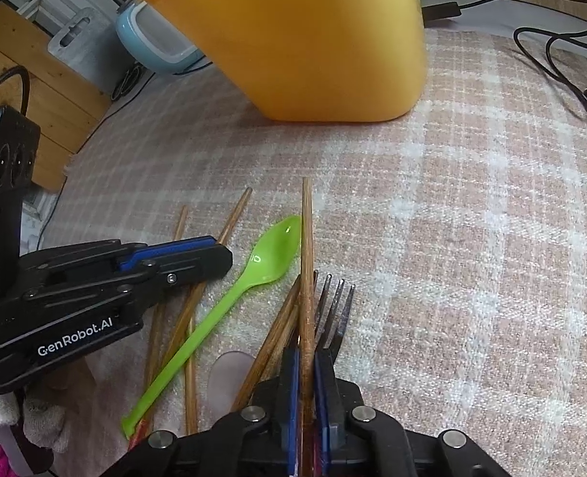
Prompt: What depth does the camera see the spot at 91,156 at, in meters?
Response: 0.410 meters

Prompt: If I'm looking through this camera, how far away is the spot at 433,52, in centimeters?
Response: 17.6 centimeters

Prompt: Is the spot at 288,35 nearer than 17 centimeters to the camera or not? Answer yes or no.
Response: yes

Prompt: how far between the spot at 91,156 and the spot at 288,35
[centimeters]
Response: 45.2 centimeters

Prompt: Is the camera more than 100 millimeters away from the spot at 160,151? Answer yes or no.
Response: yes

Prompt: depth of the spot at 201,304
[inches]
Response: 6.6 inches

